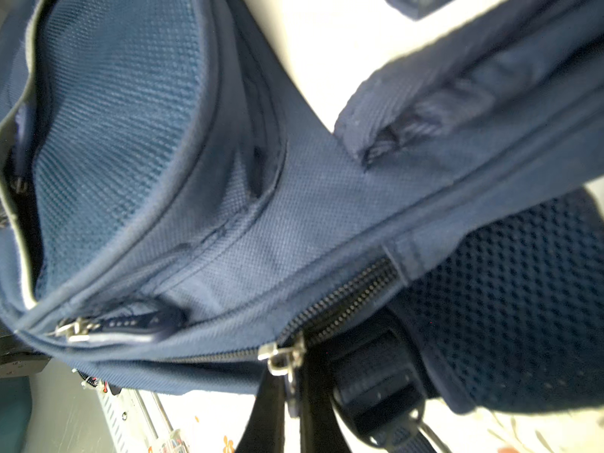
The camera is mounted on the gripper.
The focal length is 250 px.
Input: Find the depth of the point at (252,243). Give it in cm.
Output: 7.5 centimeters
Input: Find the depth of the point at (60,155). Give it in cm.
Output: 8.9 centimeters
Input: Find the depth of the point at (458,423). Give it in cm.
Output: 15.4 centimeters
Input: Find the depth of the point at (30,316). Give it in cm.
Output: 8.6 centimeters
